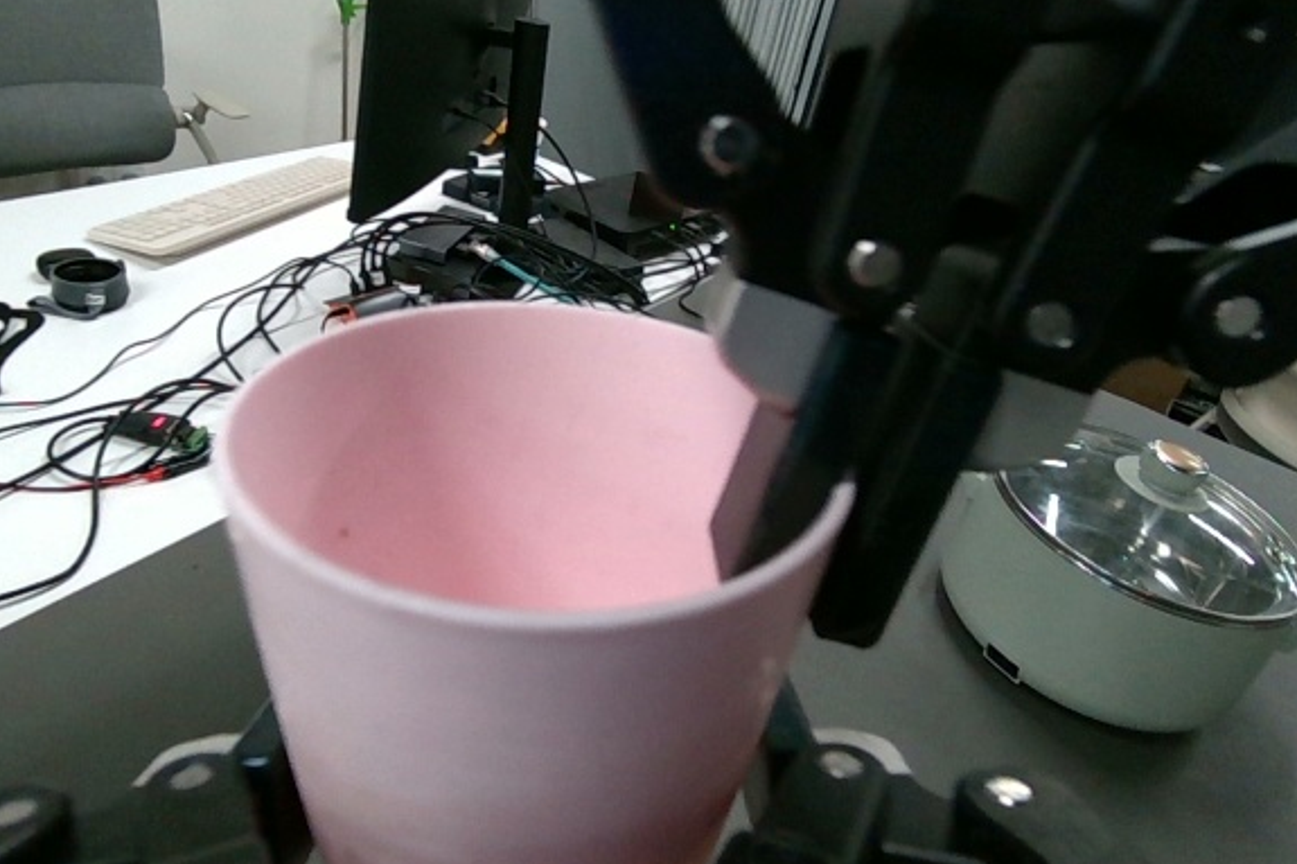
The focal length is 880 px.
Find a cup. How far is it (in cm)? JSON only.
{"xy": [506, 578], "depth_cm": 15.2}
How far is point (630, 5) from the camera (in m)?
0.09
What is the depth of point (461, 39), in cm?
97.5
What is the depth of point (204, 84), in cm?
230.5
